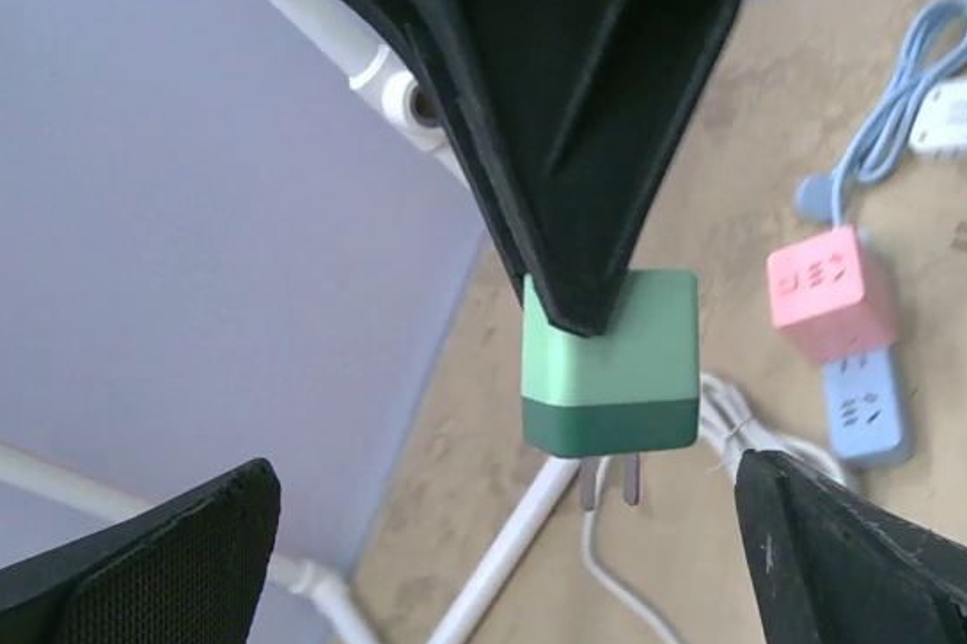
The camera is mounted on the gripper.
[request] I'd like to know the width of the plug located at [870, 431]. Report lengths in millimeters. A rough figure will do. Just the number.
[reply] 48
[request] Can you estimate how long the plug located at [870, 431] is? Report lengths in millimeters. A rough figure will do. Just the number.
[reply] 73
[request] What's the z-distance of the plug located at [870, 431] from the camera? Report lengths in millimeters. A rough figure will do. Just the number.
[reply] 471
